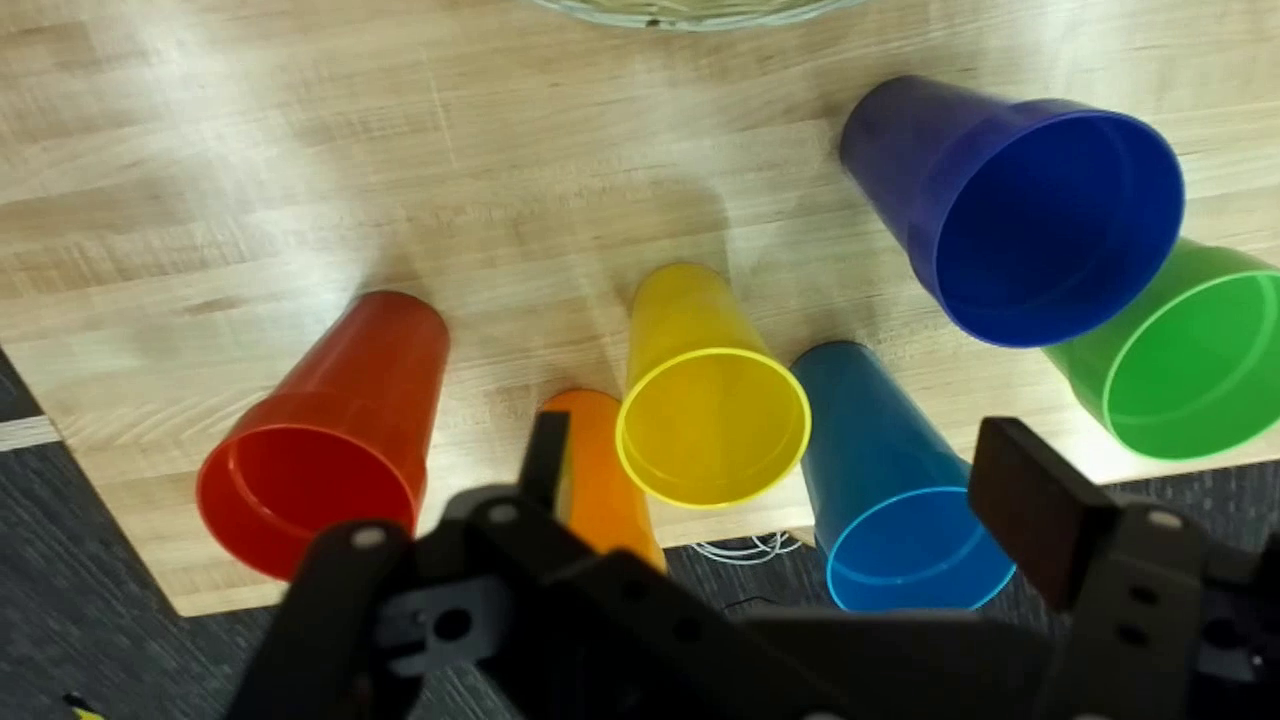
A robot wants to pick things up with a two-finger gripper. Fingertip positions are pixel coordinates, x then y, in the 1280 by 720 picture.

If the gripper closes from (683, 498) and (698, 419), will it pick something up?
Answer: Yes

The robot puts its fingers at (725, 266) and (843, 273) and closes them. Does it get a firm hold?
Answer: No

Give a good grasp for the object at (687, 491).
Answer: [[609, 353], [805, 350]]

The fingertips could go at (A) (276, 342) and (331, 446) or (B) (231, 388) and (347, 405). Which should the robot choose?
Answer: A

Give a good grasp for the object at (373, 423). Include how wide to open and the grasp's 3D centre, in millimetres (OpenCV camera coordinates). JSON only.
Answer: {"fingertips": [[270, 382], [351, 536]], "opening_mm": 90, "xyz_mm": [-148, 48, 333]}

